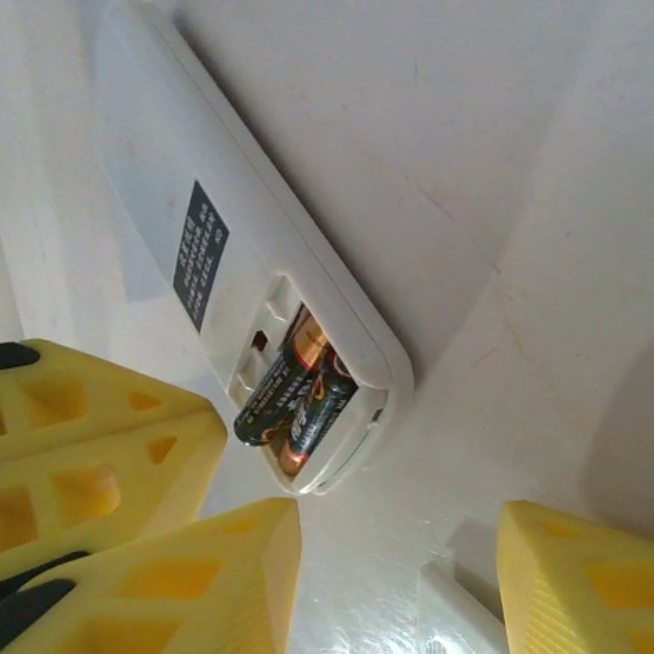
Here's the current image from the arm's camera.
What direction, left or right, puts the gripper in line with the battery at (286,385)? left
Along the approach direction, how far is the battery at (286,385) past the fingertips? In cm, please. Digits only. 2.9
